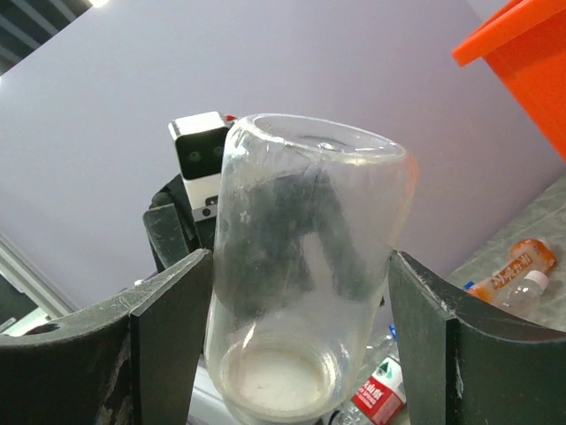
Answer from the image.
more distant of the spot at (185, 218) / the spot at (462, 354): The spot at (185, 218)
the spot at (518, 282) z-depth: 55.3 cm
the spot at (37, 111) depth value: 75.9 cm
the spot at (113, 227) observed depth: 77.8 cm
the spot at (99, 72) camera depth: 75.5 cm
the spot at (88, 297) z-depth: 78.8 cm
